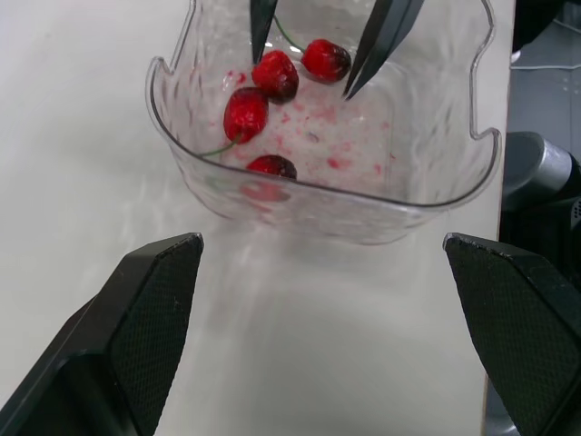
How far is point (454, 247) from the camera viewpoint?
95 millimetres

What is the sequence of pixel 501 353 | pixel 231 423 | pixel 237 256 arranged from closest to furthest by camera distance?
pixel 501 353 < pixel 231 423 < pixel 237 256

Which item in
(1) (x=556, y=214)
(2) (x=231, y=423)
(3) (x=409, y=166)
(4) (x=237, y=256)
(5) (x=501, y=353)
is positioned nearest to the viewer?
(5) (x=501, y=353)

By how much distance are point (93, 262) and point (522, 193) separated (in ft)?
1.30

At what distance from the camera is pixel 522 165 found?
1.261ft

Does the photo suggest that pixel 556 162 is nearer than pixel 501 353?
No

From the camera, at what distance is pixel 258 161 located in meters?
0.21

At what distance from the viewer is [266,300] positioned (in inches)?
7.43

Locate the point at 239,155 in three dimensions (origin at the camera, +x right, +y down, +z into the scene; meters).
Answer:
(-0.032, -0.038, 0.217)

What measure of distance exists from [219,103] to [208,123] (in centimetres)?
1.7

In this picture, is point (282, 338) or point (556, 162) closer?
point (282, 338)

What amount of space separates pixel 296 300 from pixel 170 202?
8.8cm

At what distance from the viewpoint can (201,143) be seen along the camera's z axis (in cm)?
21.6

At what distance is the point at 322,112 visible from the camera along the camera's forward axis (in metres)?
0.24

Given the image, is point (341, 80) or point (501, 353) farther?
point (341, 80)

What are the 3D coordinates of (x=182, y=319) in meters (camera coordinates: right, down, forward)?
(-0.026, 0.023, 0.083)

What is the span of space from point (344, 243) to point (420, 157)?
8.1 cm

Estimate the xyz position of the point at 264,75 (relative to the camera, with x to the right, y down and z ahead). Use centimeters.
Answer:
(-1.7, -9.0, 22.5)

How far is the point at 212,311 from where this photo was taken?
0.600 ft

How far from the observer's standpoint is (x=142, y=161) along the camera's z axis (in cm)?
20.6

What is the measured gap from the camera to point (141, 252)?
0.255 ft

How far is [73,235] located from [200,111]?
102 millimetres

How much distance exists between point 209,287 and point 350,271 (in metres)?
0.08
